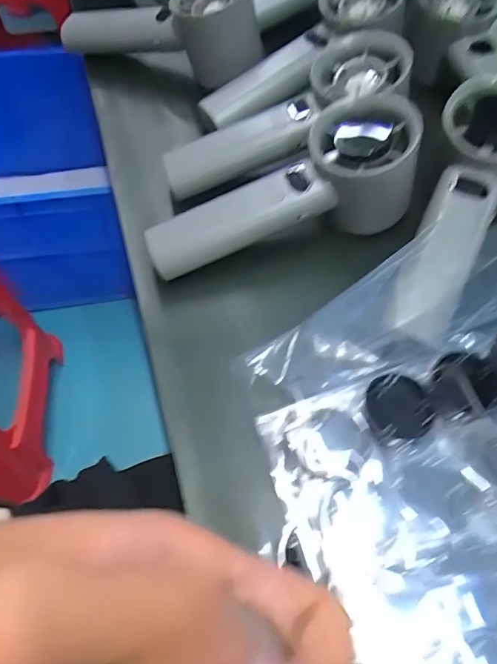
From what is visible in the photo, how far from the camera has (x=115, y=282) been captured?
1062 mm

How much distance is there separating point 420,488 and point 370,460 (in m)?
0.02

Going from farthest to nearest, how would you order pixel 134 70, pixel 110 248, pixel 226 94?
pixel 110 248 > pixel 134 70 > pixel 226 94

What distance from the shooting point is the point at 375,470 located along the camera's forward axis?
196mm

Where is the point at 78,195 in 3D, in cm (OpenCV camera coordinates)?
(-30.3, -24.3, 85.0)

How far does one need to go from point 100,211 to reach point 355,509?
2.646 feet

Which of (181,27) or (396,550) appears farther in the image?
(181,27)

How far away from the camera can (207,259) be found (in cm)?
27.3

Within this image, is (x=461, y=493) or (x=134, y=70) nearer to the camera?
(x=461, y=493)

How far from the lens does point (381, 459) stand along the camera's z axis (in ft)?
0.65

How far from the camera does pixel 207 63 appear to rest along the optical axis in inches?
14.27

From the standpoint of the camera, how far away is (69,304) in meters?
1.10

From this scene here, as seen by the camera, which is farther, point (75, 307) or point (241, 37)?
point (75, 307)

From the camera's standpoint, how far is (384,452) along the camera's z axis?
0.653 ft

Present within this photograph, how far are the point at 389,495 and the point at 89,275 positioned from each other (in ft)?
3.12

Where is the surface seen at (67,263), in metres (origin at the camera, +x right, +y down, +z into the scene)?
(-0.376, -0.142, 0.993)

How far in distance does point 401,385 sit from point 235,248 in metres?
0.12

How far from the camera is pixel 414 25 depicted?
13.13 inches

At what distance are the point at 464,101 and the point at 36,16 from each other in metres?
1.74

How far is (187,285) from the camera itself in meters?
0.28

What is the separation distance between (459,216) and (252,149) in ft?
0.43

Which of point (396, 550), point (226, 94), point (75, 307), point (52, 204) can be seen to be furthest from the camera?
point (75, 307)

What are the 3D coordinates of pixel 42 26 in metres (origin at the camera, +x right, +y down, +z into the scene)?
(-0.686, -1.018, 1.593)
